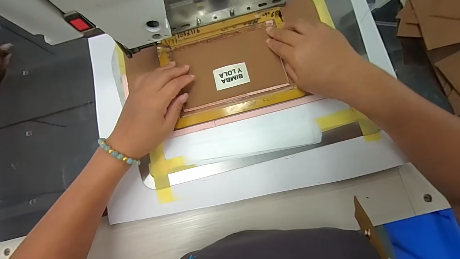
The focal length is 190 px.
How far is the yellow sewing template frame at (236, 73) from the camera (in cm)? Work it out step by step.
Edge pixels: (157, 54), (283, 21)
Real size ≈ 22.5 cm
Apparent size = √((283 − 157)² + (54 − 21)²) = 130 px
Depth = focal length × real size ÷ apparent size = 190 × 22.5 ÷ 130 = 32.9 cm
